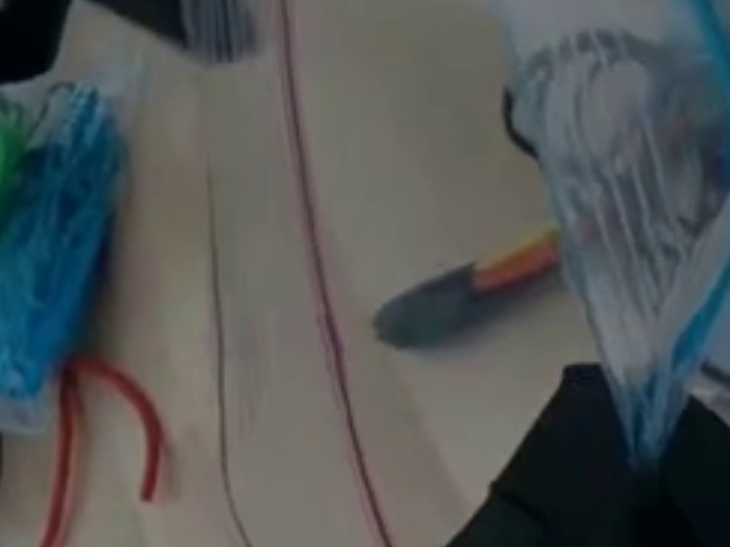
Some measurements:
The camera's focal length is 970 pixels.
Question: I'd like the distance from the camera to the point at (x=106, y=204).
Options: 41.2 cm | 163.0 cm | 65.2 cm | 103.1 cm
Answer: 41.2 cm

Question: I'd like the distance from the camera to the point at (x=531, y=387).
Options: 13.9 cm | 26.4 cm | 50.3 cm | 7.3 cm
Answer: 26.4 cm

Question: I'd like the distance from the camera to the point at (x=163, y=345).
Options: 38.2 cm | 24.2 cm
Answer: 38.2 cm

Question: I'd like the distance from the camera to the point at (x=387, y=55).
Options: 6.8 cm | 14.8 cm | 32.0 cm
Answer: 32.0 cm

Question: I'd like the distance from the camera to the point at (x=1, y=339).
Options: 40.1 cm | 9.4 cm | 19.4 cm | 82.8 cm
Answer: 40.1 cm

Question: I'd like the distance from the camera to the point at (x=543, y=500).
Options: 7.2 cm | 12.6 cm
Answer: 7.2 cm

